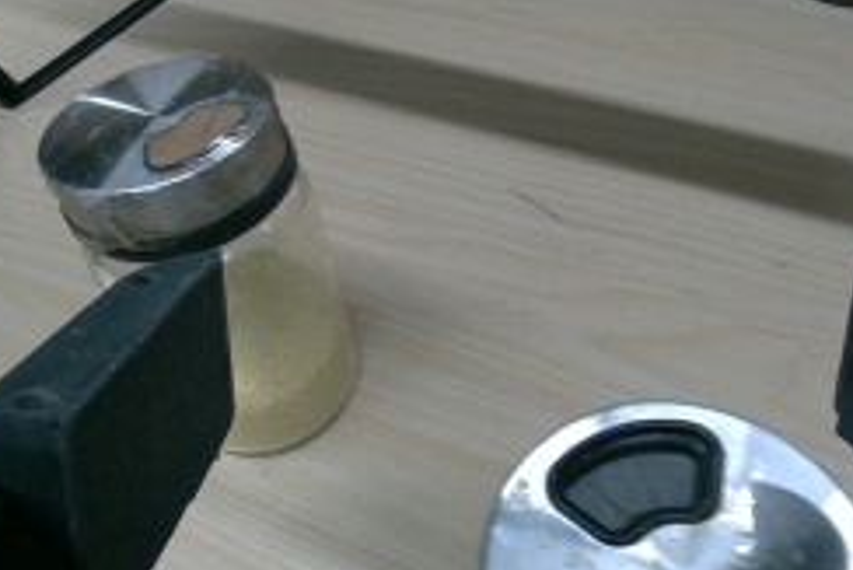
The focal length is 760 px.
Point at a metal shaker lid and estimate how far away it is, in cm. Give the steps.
Pixel: (162, 148)
Edge pixels: (60, 200), (276, 119)
Size in pixels = sqrt((276 - 60)^2 + (200 - 119)^2) = 231 px
True size ≈ 4.9 cm
Distance from the camera = focal length * true size / size in pixels = 760 * 4.9 / 231 = 16.1 cm
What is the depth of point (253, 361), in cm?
20.0
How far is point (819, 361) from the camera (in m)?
0.245
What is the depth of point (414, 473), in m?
0.226
